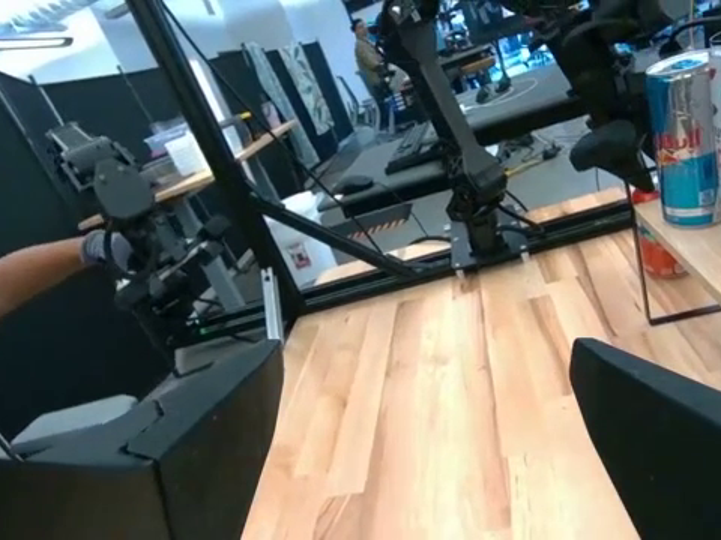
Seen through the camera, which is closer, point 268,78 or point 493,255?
point 493,255

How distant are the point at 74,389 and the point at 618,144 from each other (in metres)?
2.523

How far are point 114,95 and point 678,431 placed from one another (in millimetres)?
3898

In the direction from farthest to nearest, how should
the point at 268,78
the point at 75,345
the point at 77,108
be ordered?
the point at 268,78, the point at 77,108, the point at 75,345

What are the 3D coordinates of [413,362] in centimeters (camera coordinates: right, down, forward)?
(7.1, 12.2, 63.7)

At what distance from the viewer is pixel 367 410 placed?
1.928ft

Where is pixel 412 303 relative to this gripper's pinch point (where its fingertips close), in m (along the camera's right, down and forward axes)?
(0.068, 0.035, 0.670)

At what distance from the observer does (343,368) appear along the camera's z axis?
69.2 centimetres

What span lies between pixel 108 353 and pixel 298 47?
3.833m

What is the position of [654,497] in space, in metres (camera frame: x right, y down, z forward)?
(0.048, 0.038, 0.076)

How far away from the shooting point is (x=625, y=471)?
0.084 meters

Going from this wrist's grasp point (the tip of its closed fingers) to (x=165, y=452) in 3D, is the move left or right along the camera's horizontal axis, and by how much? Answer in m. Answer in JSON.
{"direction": "left", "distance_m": 0.040}

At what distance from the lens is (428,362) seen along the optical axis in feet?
2.053

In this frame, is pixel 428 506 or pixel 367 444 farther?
pixel 367 444

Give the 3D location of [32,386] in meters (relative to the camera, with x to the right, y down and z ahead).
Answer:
(-1.421, 0.506, 2.159)

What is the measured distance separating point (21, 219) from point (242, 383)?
103.16 inches

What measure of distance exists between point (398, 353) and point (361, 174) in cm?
82.8

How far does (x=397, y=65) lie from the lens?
69.6cm

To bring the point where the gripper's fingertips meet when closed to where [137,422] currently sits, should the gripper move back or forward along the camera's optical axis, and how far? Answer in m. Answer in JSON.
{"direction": "back", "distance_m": 0.040}

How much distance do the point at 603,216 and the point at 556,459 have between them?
0.482 metres

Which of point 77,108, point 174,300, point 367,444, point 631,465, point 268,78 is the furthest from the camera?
point 268,78

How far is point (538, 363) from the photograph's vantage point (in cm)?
54.2

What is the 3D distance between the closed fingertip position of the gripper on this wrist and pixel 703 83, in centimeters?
36.6

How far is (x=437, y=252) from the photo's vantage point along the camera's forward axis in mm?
869

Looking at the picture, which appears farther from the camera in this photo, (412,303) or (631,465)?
(412,303)

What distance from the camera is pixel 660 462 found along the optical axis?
0.246 feet

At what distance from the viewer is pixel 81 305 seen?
2411mm
